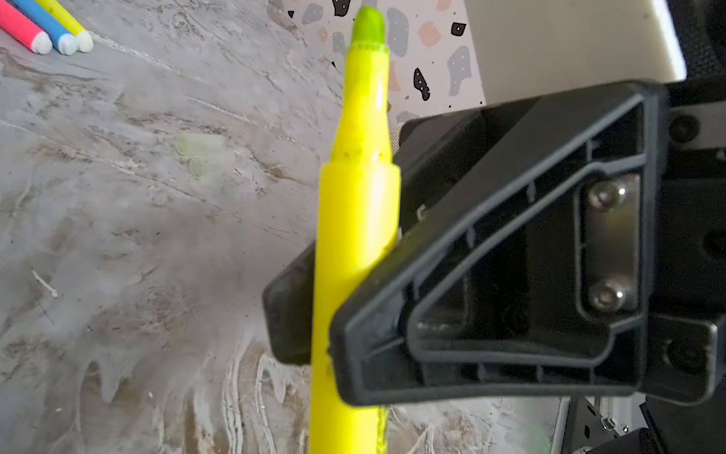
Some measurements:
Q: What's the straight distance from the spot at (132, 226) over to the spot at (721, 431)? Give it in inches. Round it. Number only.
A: 15
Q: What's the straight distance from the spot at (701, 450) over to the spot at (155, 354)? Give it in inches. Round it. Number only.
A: 13
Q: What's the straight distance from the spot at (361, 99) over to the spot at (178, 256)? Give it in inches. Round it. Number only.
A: 9
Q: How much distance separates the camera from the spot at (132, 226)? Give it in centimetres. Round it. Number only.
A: 27
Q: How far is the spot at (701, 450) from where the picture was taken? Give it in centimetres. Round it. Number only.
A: 29
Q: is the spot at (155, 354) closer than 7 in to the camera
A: no
